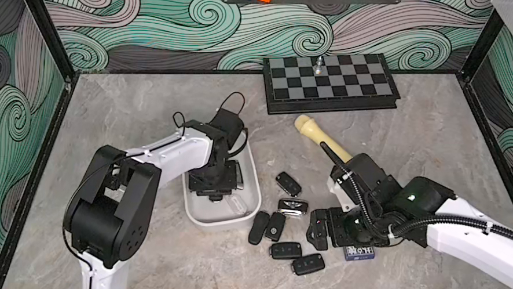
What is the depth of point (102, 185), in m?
0.542
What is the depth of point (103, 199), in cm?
55.9
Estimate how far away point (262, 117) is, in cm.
113.3
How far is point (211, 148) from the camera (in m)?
0.721
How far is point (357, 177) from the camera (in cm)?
62.4
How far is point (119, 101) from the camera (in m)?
1.170
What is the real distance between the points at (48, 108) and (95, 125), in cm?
16.6
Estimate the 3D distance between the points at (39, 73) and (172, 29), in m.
0.371
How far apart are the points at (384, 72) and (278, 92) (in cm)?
31.3
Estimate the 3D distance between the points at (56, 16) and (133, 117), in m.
0.343
